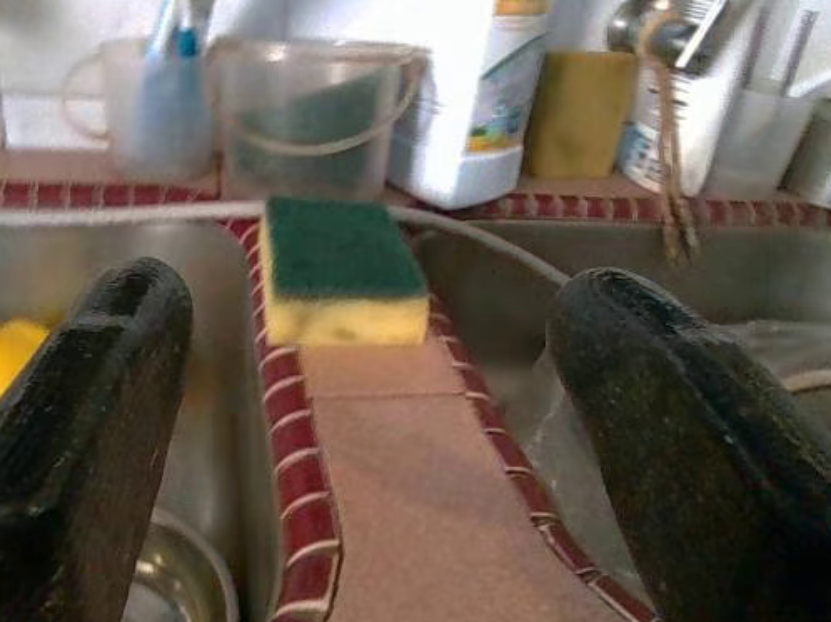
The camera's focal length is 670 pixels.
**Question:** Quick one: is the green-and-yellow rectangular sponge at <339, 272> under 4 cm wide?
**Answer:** no

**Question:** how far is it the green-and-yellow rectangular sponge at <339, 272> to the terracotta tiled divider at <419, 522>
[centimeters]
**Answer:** 11.4 cm

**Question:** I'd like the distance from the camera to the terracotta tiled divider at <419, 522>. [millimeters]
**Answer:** 202 mm

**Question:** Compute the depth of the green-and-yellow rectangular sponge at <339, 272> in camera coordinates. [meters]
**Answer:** 0.287 m

